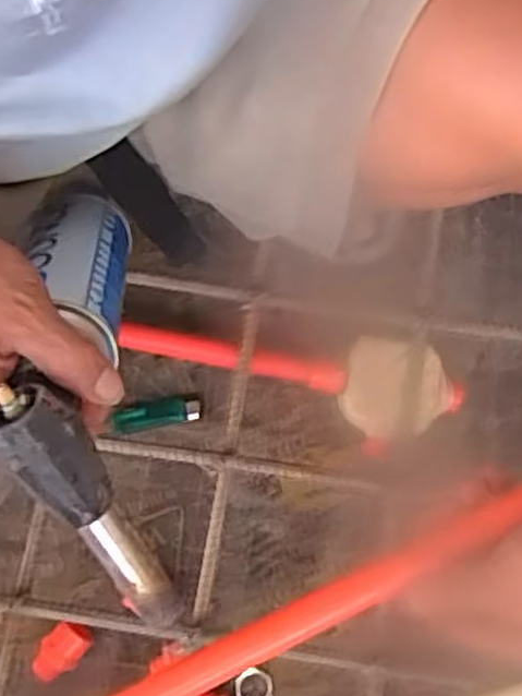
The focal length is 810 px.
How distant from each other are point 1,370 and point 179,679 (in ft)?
0.635

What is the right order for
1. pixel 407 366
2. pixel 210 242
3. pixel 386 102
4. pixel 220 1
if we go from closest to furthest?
1. pixel 220 1
2. pixel 386 102
3. pixel 407 366
4. pixel 210 242

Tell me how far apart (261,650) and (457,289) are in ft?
1.517

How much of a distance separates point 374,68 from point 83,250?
22.4 centimetres

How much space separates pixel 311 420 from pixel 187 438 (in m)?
0.117

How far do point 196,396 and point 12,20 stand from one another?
1.651 ft

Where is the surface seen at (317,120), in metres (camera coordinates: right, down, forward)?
(0.028, -0.111, 0.389)

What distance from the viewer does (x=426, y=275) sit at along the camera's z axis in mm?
743

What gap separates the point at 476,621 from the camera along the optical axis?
39.9cm

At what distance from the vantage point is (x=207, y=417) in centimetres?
77.5

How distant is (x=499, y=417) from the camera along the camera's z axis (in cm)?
76.5

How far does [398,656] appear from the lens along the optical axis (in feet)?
2.146

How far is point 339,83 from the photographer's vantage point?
0.372 m

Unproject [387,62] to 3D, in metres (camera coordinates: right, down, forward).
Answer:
(0.058, -0.130, 0.359)

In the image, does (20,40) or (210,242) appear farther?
(210,242)

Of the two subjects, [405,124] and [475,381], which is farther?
[475,381]

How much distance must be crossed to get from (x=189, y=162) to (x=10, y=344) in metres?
0.162

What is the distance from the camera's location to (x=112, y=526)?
403mm

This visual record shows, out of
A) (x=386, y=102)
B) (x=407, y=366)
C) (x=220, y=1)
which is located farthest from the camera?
(x=407, y=366)

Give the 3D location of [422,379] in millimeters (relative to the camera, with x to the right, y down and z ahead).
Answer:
(147, 28, 733)

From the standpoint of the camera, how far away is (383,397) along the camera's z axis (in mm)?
719

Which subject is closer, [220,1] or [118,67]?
[220,1]

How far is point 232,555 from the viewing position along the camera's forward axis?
2.473 ft
